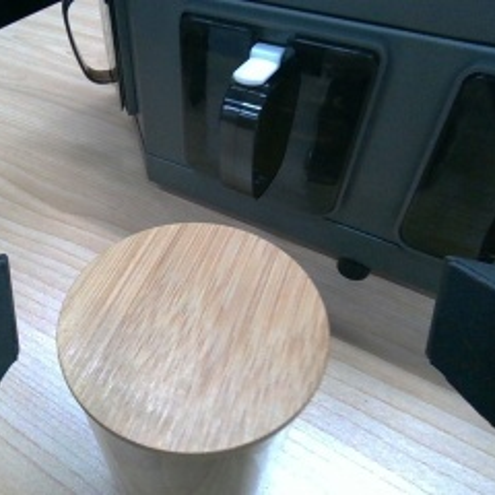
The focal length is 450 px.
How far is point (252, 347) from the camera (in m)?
0.099
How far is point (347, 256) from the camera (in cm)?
21.4
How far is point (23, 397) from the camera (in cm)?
17.9
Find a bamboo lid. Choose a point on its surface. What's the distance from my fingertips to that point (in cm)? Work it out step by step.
Where the fingertips would meet: pixel (216, 275), depth ~ 11.2 cm
Bamboo lid: pixel (194, 328), depth ~ 10.3 cm
Ahead = object depth - fingertip depth = 10.3 - 11.2 = -0.9 cm
Right of the fingertips ~ -0.6 cm
Down from the fingertips ~ 1.2 cm
Straight-line distance = sqrt(ahead**2 + right**2 + down**2) = sqrt((-0.9)**2 + (-0.6)**2 + 1.2**2) = 1.6 cm
